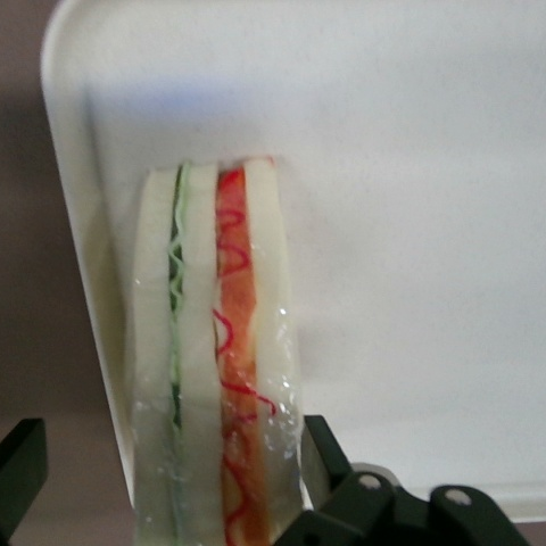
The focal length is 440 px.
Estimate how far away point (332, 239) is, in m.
0.180
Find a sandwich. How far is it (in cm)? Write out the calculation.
Pixel: (211, 364)
Edge pixels: (133, 354), (297, 351)
Apparent span = sqrt((297 - 133)^2 + (354 - 351)^2) = 164 px
True span: about 5.0 cm
Distance from the camera = focal length * true span / apparent span = 440 * 5.0 / 164 = 13.4 cm
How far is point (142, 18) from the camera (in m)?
0.142
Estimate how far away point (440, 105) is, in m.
0.157
